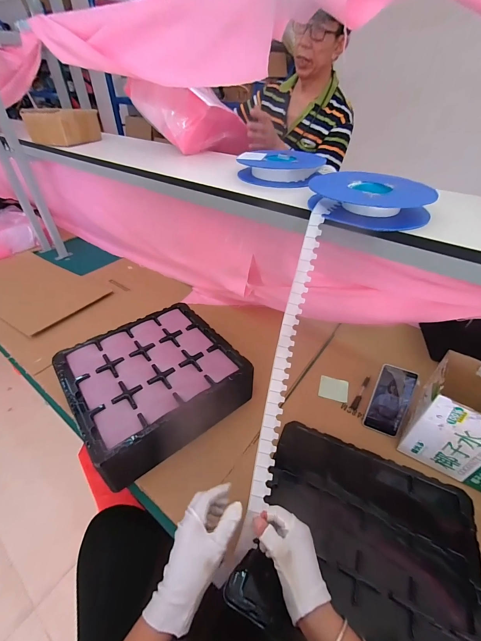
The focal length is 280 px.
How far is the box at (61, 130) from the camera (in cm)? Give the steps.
Opposite edges: (25, 128), (100, 128)
Actual span across the line of sight ≈ 26.0 cm
Span in pixels = 100 - 25 = 75 px
Depth = focal length × actual span / span in pixels = 280 × 26.0 / 75 = 97.1 cm
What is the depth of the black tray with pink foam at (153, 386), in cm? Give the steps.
Opposite edges: (82, 440), (252, 364)
Actual span across the line of sight ≈ 47.1 cm
Span in pixels = √((252 - 82)² + (440 - 364)²) = 186 px
Depth = focal length × actual span / span in pixels = 280 × 47.1 / 186 = 70.9 cm
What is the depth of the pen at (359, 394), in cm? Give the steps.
Opposite edges: (369, 376), (352, 411)
Actual span across the line of sight ≈ 10.8 cm
Span in pixels = √((369 - 352)² + (411 - 376)²) = 39 px
Depth = focal length × actual span / span in pixels = 280 × 10.8 / 39 = 77.5 cm
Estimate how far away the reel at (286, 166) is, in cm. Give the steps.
Opposite edges: (237, 174), (324, 171)
Actual span across the line of sight ≈ 21.2 cm
Span in pixels = √((324 - 237)² + (174 - 171)²) = 87 px
Depth = focal length × actual span / span in pixels = 280 × 21.2 / 87 = 68.2 cm
